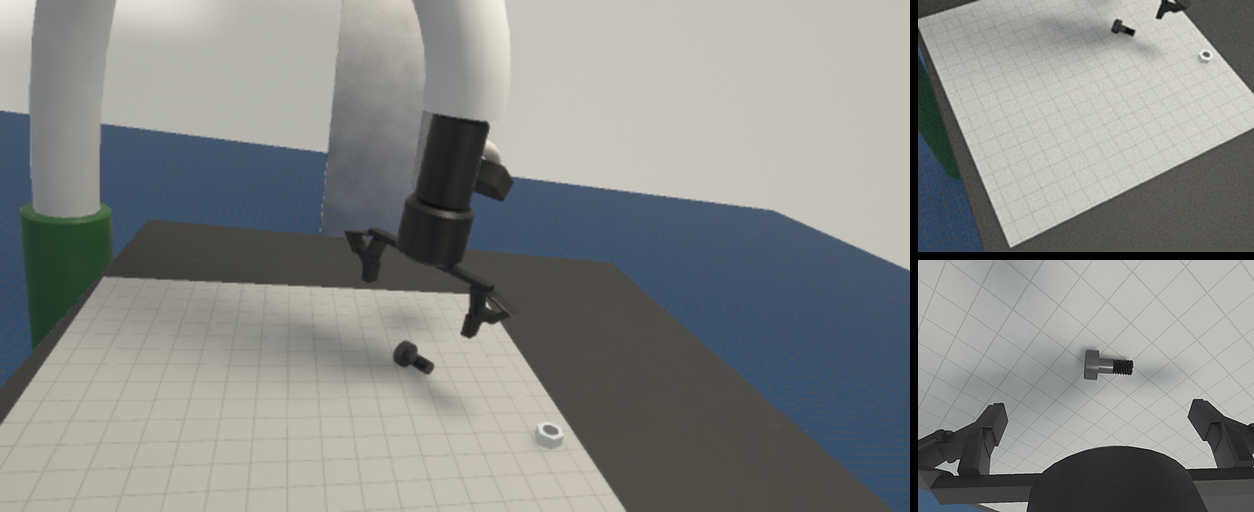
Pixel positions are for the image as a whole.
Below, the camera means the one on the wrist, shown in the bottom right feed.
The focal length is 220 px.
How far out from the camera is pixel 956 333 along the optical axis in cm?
16.3

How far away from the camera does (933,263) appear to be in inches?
5.37

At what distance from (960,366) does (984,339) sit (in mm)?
36

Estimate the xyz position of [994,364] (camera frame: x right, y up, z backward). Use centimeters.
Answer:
(-7.6, 1.8, -17.7)

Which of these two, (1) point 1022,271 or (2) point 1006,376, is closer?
(1) point 1022,271

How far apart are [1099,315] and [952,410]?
0.538 feet

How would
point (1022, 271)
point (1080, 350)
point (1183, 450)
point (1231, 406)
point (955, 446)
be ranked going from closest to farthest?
point (955, 446) → point (1022, 271) → point (1080, 350) → point (1231, 406) → point (1183, 450)

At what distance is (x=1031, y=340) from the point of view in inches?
6.48

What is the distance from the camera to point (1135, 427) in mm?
215

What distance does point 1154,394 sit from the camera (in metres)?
0.19

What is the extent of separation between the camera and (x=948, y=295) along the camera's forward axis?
14.7cm

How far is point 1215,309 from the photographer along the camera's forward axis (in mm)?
149

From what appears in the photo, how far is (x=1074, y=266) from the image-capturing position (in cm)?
13.6

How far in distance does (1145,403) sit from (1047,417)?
0.308 feet

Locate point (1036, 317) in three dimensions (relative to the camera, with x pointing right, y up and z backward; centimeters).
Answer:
(-3.6, 4.9, -15.5)

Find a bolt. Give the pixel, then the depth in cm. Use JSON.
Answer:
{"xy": [1104, 365], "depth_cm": 15.7}

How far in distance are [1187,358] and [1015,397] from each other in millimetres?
151

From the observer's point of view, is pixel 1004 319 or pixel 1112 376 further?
pixel 1112 376
